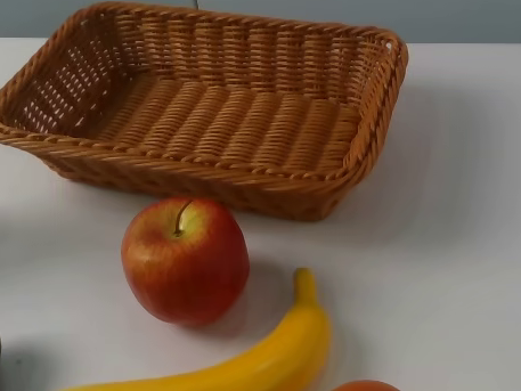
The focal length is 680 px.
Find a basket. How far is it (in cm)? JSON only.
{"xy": [253, 113], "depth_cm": 57.3}
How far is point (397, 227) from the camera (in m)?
0.493
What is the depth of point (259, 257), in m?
0.485
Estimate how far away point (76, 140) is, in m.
0.477
